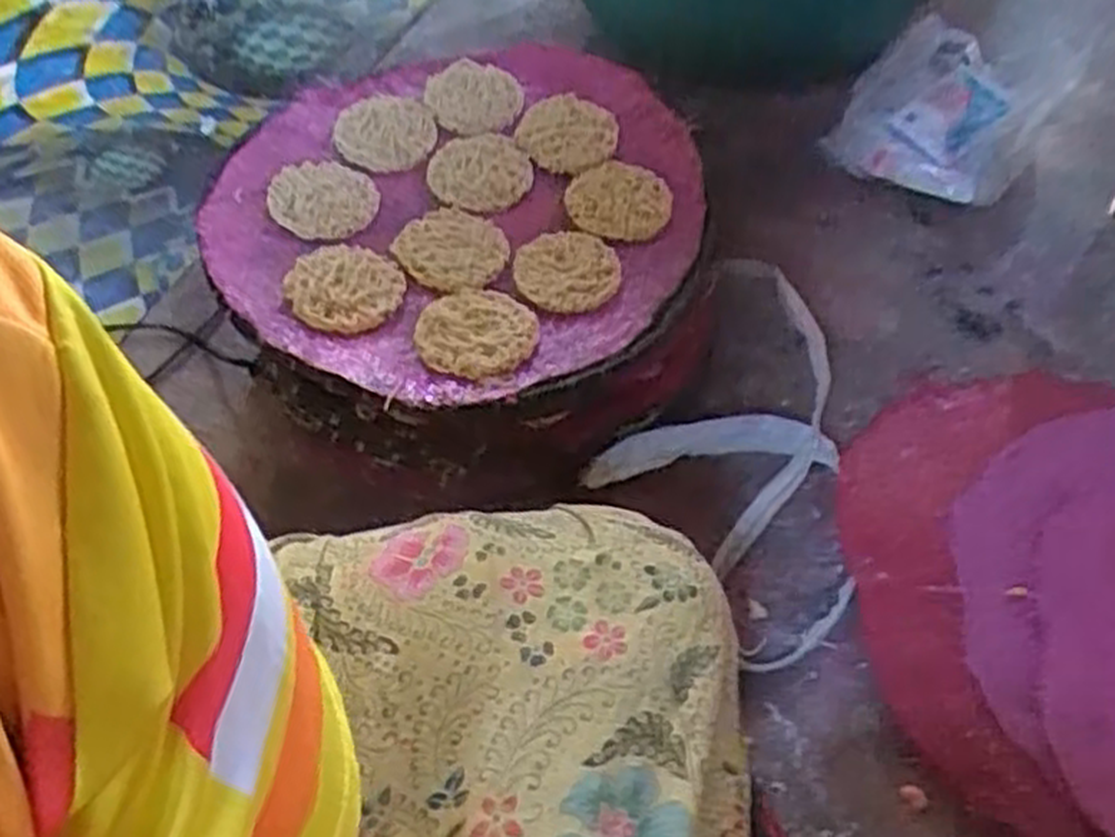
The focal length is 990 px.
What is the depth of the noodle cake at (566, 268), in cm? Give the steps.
Opposite edges: (511, 273), (622, 273)
Actual size ≈ 7.5 cm
Apparent size = 622 - 511 = 111 px
Distance from the camera = focal length × actual size / apparent size = 990 × 7.5 / 111 = 66.9 cm
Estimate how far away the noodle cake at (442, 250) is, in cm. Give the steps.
Opposite edges: (389, 250), (510, 250)
Actual size ≈ 8.4 cm
Apparent size = 510 - 389 = 121 px
Distance from the camera = focal length × actual size / apparent size = 990 × 8.4 / 121 = 68.7 cm
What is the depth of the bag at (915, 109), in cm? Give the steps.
Opposite edges: (933, 13), (933, 197)
Actual size ≈ 17.4 cm
Apparent size = 197 - 13 = 184 px
Distance from the camera = focal length × actual size / apparent size = 990 × 17.4 / 184 = 93.6 cm
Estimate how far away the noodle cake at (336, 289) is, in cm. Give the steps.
Opposite edges: (281, 289), (407, 288)
Actual size ≈ 8.3 cm
Apparent size = √((407 - 281)² + (289 - 288)²) = 126 px
Distance from the camera = focal length × actual size / apparent size = 990 × 8.3 / 126 = 65.2 cm
